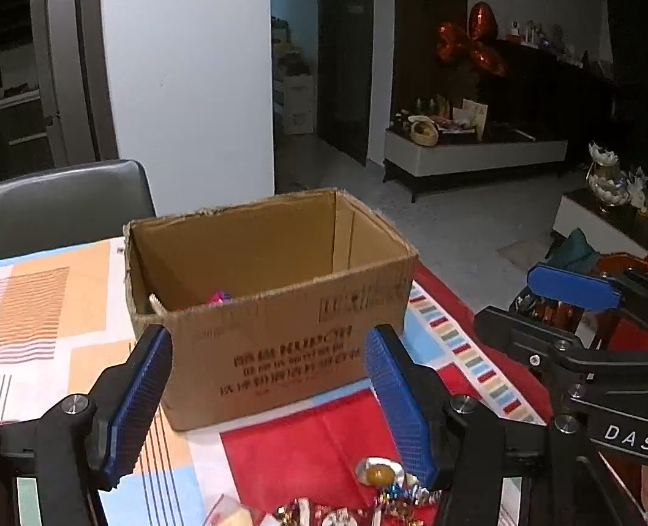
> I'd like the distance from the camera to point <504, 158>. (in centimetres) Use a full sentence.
The camera sees point <504, 158> at a depth of 256.9 cm.
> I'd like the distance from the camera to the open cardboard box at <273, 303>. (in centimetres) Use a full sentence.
The camera sees the open cardboard box at <273, 303> at a depth of 26.0 cm.
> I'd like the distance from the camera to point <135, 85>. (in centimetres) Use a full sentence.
The camera sees point <135, 85> at a depth of 104.7 cm.
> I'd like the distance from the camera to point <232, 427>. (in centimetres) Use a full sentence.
The camera sees point <232, 427> at a depth of 32.4 cm.
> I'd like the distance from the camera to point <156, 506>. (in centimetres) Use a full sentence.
The camera sees point <156, 506> at a depth of 24.4 cm.
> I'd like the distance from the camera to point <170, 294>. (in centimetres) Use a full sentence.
The camera sees point <170, 294> at a depth of 38.2 cm.
